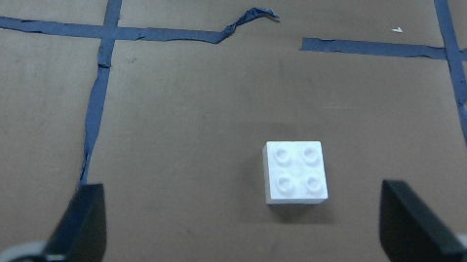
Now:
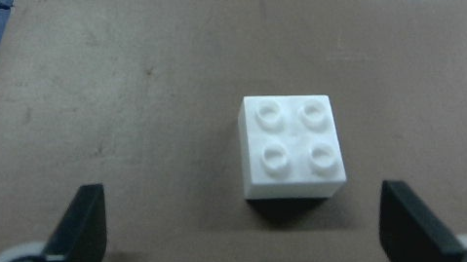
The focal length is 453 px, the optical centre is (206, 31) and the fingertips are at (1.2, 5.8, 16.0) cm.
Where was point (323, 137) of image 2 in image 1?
[315, 170]
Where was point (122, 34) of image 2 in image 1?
[185, 88]
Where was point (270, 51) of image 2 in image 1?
[285, 101]
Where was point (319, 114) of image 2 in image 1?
[313, 155]
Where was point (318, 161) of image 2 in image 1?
[311, 185]
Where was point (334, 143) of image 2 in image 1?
[322, 174]
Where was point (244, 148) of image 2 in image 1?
[266, 175]
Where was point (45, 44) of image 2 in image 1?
[135, 95]
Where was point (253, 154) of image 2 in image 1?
[272, 180]
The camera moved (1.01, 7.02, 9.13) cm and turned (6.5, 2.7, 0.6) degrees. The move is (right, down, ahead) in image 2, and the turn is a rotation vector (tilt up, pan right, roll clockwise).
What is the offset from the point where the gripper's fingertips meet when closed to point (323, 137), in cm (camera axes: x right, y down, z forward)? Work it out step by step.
Match in image 1: (315, 170)
Lens distortion: small
Without the rotation = (315, 170) rotated by (-6.5, -2.7, -0.6) degrees = (299, 226)
Shift in y = 226 - 137 = 89 px
Pixels from centre = 226 - 31 = 195 px
Depth = (focal length × move down - pixels from centre × move ahead) / shift = (453 × 7.02 - 195 × 9.13) / 89 = (3180.06 - 1780.35) / 89 = 1399.71 / 89 = 15.7 cm
Right of the camera = (x - centre x) × depth / focal length = (323 - 206) × 15.7 / 453 = 4.1 cm
Down from the camera = (y - centre y) × depth / focal length = (137 - 31) × 15.7 / 453 = 3.7 cm
Offset = (right, down, depth) - fingertips = (4.1, 3.7, 15.7) - (1.2, 5.8, 16.0) = (2.9, -2.1, -0.3) cm
Would closing now pinch that exact spot? no
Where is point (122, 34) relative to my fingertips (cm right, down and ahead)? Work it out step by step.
Match in image 1: (185, 88)
Lens distortion: small
Without the rotation = (185, 88) rotated by (-6.5, -2.7, -0.6) degrees = (164, 142)
Shift in y = 142 - 34 = 108 px
Pixels from centre = 142 - 31 = 111 px
Depth = (focal length × move down - pixels from centre × move ahead) / shift = (453 × 7.02 - 111 × 9.13) / 108 = (3180.06 - 1013.43) / 108 = 2166.63 / 108 = 20.1 cm
Right of the camera = (x - centre x) × depth / focal length = (122 - 206) × 20.1 / 453 = -3.7 cm
Down from the camera = (y - centre y) × depth / focal length = (34 - 31) × 20.1 / 453 = 0.1 cm
Offset = (right, down, depth) - fingertips = (-3.7, 0.1, 20.1) - (1.2, 5.8, 16.0) = (-4.9, -5.7, 4.1) cm
Would closing now pinch that exact spot? no
